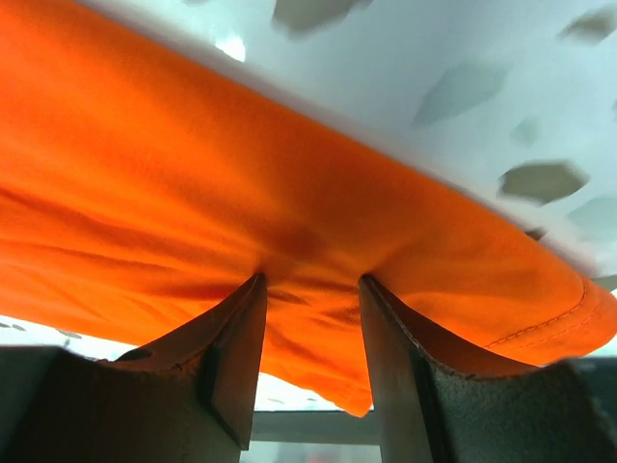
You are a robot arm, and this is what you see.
viewer distance to pixel (538, 337): 149 mm
viewer distance to pixel (183, 206): 115 mm
viewer distance to pixel (30, 23): 79 mm
viewer distance to pixel (158, 89): 88 mm
viewer distance to pixel (120, 113): 94 mm
viewer distance to pixel (308, 424): 367 mm
est. distance pixel (120, 113) to pixel (30, 23): 23 mm
